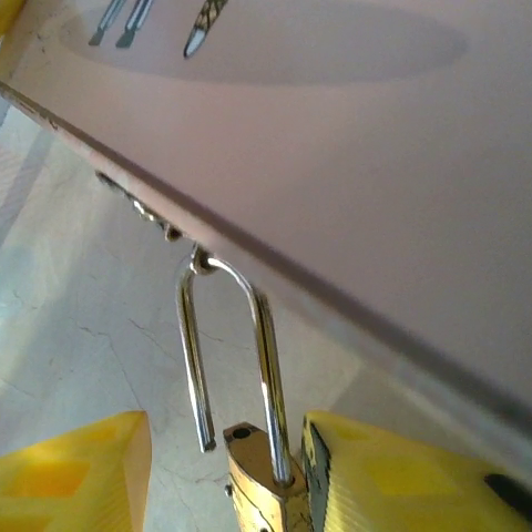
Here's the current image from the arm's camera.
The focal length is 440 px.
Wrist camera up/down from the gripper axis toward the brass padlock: down
